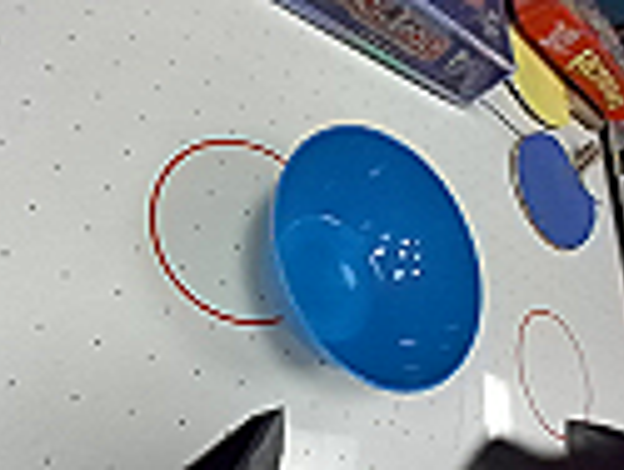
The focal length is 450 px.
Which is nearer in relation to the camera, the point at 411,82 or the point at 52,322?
the point at 52,322

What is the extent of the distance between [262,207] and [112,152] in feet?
0.305

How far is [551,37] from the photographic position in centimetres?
58.9

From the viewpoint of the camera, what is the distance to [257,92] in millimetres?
336

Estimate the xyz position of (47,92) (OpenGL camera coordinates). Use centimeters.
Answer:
(-14.0, 7.6, -25.4)

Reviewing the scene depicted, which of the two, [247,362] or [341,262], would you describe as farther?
[341,262]

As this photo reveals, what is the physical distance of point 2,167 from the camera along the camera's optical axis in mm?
231

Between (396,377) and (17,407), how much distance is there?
182 millimetres

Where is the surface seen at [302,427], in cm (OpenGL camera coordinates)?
(-0.5, -11.5, -27.2)

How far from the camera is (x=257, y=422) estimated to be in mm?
112

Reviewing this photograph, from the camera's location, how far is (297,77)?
36.6 cm

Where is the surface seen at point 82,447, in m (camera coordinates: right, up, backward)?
(-0.102, -0.095, -0.212)

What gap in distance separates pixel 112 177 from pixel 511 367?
1.196ft

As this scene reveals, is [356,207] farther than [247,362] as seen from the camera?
Yes

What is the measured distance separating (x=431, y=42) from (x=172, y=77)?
24.0 cm

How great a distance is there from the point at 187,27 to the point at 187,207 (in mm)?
134

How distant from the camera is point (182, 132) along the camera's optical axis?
290 millimetres

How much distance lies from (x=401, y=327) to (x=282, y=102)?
18.9 cm

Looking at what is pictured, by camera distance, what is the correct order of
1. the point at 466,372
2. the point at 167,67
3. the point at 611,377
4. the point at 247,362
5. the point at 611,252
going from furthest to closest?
the point at 611,252 → the point at 611,377 → the point at 466,372 → the point at 167,67 → the point at 247,362

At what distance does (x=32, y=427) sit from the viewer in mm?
205

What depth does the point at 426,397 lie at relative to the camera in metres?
0.336

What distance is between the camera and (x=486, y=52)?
42.0 cm

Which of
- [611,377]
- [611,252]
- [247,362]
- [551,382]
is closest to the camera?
[247,362]
